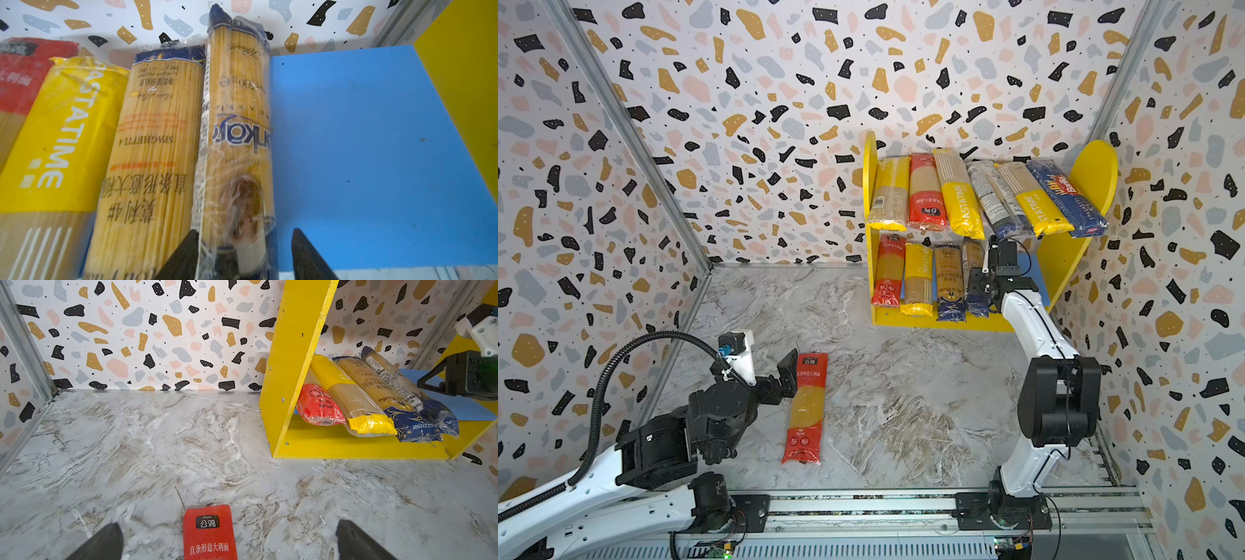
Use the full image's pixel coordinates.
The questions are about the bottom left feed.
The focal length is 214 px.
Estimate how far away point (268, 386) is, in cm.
57.4
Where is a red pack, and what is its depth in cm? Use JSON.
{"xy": [210, 546], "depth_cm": 33.4}
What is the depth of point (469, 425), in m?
0.54
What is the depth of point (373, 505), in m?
0.45
